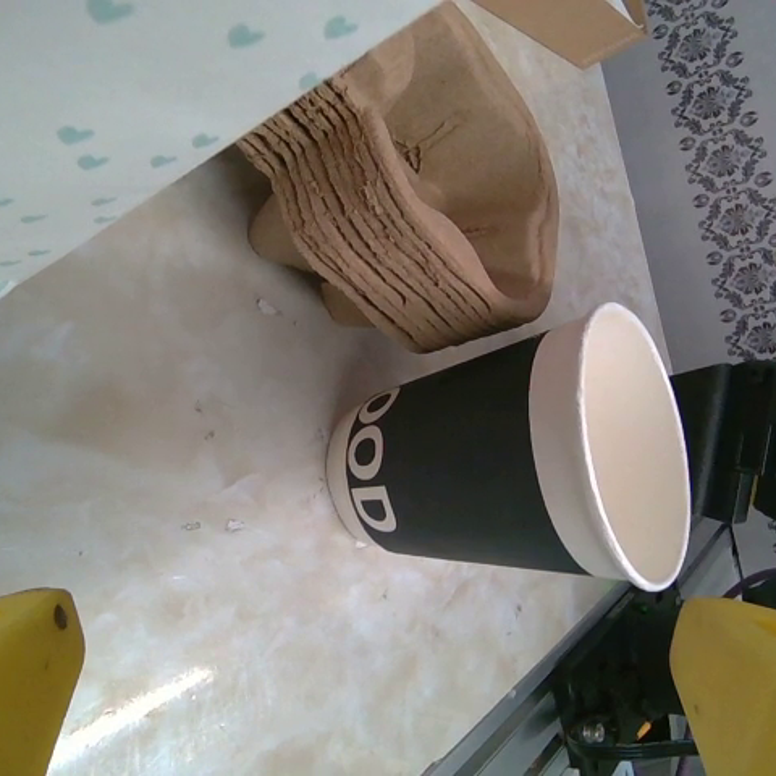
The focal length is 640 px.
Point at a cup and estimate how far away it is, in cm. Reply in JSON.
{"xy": [535, 453], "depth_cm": 17.5}
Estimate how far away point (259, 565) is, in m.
0.21
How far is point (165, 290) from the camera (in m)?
0.21
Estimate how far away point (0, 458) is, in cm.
16.1
